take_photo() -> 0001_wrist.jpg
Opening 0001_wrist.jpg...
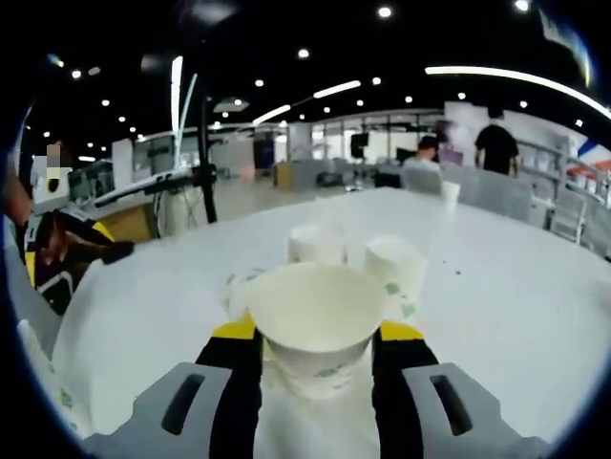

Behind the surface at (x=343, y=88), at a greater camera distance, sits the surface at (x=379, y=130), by 1.42 m.
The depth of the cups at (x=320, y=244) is 0.17 m.
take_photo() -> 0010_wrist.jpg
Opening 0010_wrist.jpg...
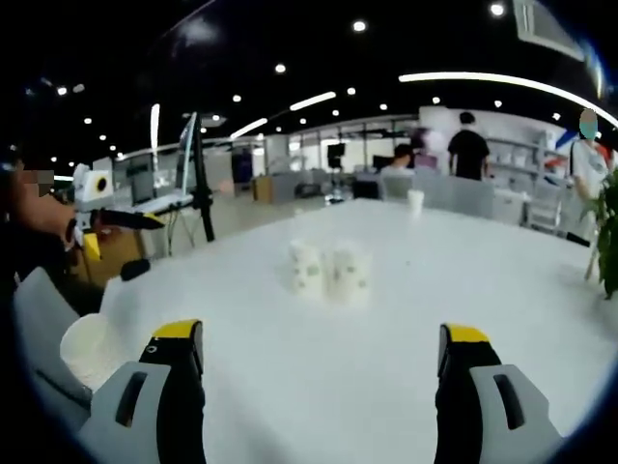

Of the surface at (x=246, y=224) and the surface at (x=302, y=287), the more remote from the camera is the surface at (x=246, y=224).
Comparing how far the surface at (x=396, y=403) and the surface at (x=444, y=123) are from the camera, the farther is the surface at (x=444, y=123).
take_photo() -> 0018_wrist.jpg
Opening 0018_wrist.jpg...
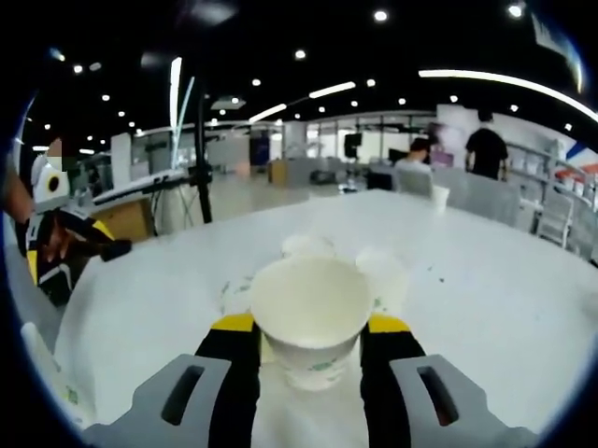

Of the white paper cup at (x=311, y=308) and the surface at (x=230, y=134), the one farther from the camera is the surface at (x=230, y=134).
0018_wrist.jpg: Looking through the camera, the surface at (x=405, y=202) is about 0.74 m away.
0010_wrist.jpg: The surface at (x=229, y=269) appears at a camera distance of 0.41 m.
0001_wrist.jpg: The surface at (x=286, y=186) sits 5.27 m from the camera.
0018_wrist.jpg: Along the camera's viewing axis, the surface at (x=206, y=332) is 0.17 m out.
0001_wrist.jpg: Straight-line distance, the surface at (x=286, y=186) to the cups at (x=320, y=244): 5.30 m.
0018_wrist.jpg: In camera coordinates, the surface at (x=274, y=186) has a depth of 5.45 m.
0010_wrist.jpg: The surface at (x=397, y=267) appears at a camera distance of 0.39 m.
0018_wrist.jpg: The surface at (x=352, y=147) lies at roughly 4.20 m from the camera.
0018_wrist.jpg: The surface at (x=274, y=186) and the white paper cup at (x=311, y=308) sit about 5.58 m from each other.
